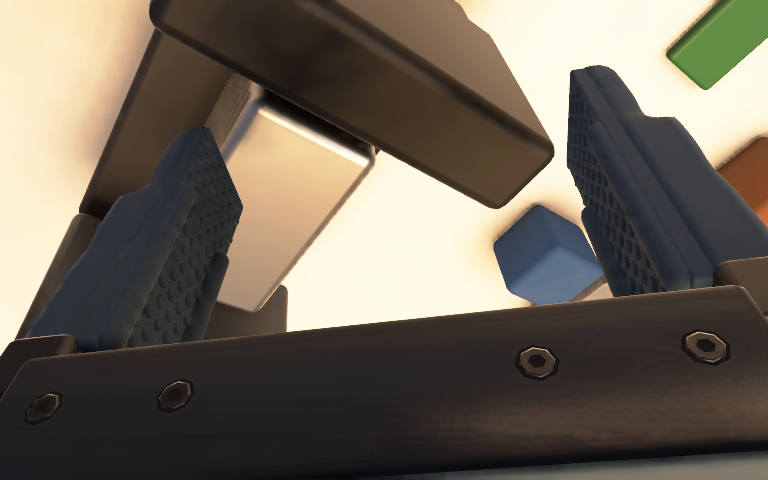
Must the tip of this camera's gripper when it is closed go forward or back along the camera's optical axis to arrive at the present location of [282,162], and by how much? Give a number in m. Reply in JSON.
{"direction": "forward", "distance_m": 0.038}

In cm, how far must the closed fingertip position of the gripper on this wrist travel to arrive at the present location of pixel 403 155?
1.2

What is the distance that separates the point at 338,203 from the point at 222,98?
77 millimetres

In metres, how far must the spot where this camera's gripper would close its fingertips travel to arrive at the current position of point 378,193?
0.212

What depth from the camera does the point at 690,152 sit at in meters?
0.101

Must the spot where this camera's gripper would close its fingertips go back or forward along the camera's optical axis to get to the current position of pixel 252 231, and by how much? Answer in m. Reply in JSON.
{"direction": "forward", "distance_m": 0.059}

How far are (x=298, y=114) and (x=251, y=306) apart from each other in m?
0.096

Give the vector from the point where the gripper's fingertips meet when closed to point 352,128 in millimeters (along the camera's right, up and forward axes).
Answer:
(-11, 5, 4)

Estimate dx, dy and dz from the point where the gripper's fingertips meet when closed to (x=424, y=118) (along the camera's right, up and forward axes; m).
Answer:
(0.010, 0.008, 0.003)

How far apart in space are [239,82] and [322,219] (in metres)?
0.062

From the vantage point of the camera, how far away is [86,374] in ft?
0.236

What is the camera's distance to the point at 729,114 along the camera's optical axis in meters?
0.347

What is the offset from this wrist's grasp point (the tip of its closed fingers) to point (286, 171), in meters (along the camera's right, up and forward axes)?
(-0.036, -0.002, 0.041)

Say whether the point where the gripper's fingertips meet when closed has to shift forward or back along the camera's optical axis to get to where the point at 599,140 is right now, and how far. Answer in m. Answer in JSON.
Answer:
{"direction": "back", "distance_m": 0.040}

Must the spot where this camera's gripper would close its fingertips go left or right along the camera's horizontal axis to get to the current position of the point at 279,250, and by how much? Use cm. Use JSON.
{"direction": "left", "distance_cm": 4.4}

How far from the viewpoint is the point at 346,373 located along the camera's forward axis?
65mm

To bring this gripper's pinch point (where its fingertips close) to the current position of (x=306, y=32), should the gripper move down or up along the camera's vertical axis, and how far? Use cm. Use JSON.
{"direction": "up", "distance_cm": 2.5}

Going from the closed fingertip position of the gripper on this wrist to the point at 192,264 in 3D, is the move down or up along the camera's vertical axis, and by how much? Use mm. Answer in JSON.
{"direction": "down", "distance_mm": 32}

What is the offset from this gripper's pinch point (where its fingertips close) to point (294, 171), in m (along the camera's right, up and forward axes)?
(-0.034, -0.002, 0.042)

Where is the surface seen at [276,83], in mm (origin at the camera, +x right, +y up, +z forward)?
(-28, 41, 143)
